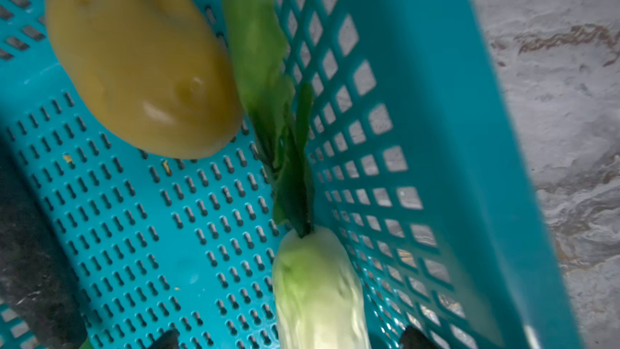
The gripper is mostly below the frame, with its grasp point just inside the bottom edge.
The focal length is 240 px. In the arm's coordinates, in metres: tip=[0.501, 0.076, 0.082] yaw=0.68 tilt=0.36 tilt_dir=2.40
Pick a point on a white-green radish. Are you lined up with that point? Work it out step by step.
White-green radish: pixel (324, 333)
Where the gripper would land: (292, 309)
Error right in the image ~ 0.016 m
Error up in the image ~ -0.010 m
Image right, in the arm's axes = (cos(yaw), sin(yaw)) = (cos(0.68), sin(0.68)) = (0.778, 0.629)
Image up, in the arm's axes = (-sin(yaw), cos(yaw)) = (-0.629, 0.778)
Move = error right * image right + error up * image up = 0.016 * (0.778, 0.629) + (-0.010) * (-0.629, 0.778) = (0.019, 0.002) m
New position = tip + move = (0.501, 0.076) + (0.019, 0.002) = (0.520, 0.078) m
Length of the move = sqrt(0.019**2 + 0.002**2) = 0.019 m
Lined up (within 0.02 m)? 0.019 < 0.02, so yes
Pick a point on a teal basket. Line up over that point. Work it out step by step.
Teal basket: pixel (445, 146)
Where the gripper would land: (292, 309)
Error right in the image ~ 0.034 m
Error up in the image ~ 0.066 m
Image right, in the arm's axes = (cos(yaw), sin(yaw)) = (cos(0.68), sin(0.68)) = (0.778, 0.629)
Image up, in the arm's axes = (-sin(yaw), cos(yaw)) = (-0.629, 0.778)
Move = error right * image right + error up * image up = 0.034 * (0.778, 0.629) + 0.066 * (-0.629, 0.778) = (-0.015, 0.073) m
New position = tip + move = (0.501, 0.076) + (-0.015, 0.073) = (0.486, 0.149) m
Length of the move = sqrt((-0.015)**2 + 0.073**2) = 0.075 m
Lined up to begin with (within 0.02 m)? 0.075 >= 0.02, so no
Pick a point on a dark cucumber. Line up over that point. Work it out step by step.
Dark cucumber: pixel (14, 258)
Where the gripper would land: (292, 309)
Error right in the image ~ -0.157 m
Error up in the image ~ 0.019 m
Image right, in the arm's axes = (cos(yaw), sin(yaw)) = (cos(0.68), sin(0.68)) = (0.778, 0.629)
Image up, in the arm's axes = (-sin(yaw), cos(yaw)) = (-0.629, 0.778)
Move = error right * image right + error up * image up = -0.157 * (0.778, 0.629) + 0.019 * (-0.629, 0.778) = (-0.134, -0.084) m
New position = tip + move = (0.501, 0.076) + (-0.134, -0.084) = (0.367, -0.008) m
Length of the move = sqrt((-0.134)**2 + (-0.084)**2) = 0.158 m
Lined up to begin with (within 0.02 m)? 0.158 >= 0.02, so no
